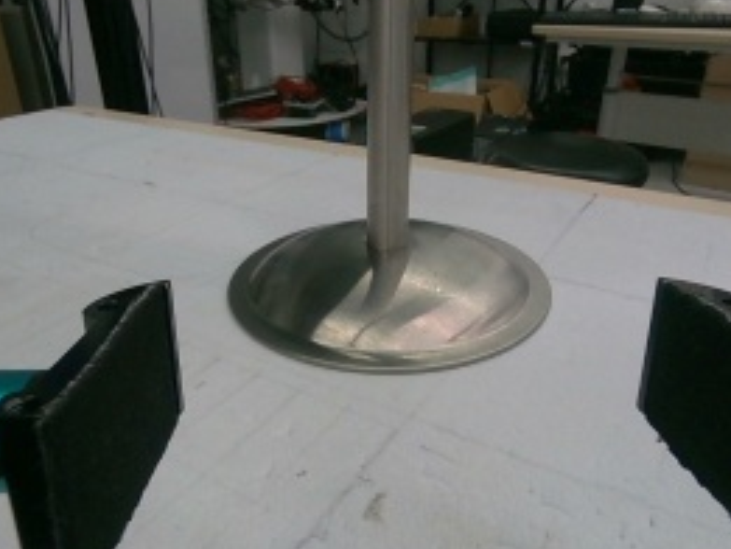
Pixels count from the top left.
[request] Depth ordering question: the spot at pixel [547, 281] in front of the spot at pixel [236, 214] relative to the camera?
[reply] yes
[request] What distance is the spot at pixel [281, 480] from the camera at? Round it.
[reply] approx. 18 centimeters
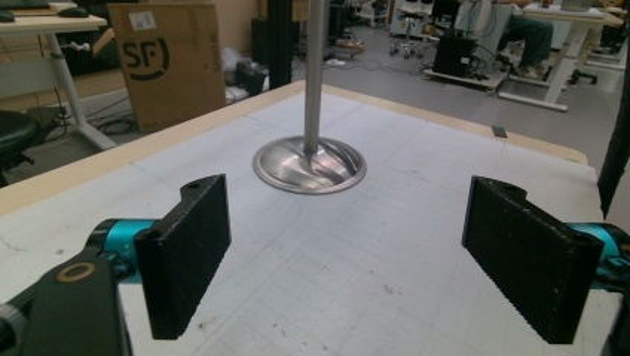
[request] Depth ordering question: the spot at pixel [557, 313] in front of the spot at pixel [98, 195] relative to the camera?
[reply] yes
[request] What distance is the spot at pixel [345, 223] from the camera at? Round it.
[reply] approx. 33 centimeters
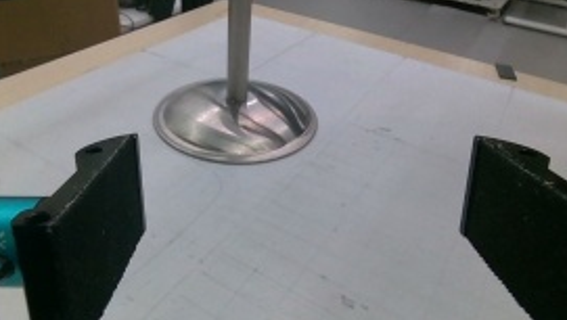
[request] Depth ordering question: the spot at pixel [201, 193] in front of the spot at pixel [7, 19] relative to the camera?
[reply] yes
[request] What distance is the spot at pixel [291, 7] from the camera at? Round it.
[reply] approx. 286 centimeters
